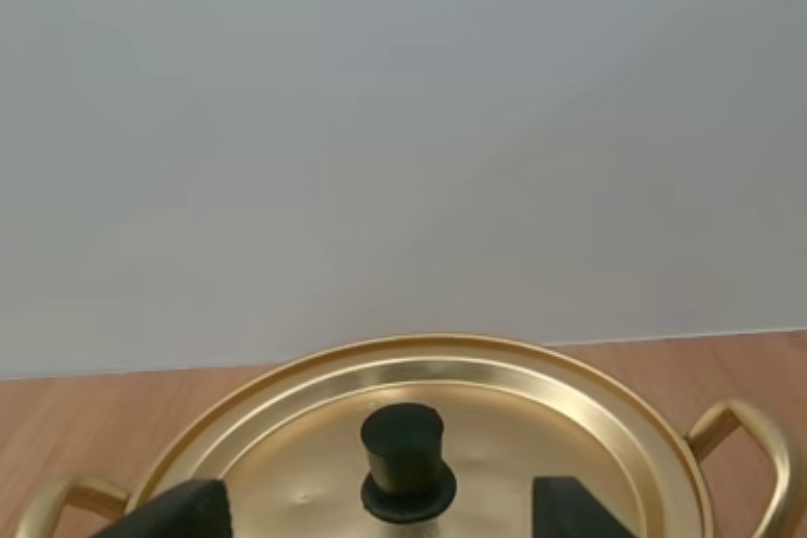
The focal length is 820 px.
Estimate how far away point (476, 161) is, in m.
0.394
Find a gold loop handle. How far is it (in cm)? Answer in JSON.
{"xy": [772, 536], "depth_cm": 21.5}
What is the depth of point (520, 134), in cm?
38.8
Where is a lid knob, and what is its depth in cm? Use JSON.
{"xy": [409, 484], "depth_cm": 21.5}
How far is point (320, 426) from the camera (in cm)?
26.5
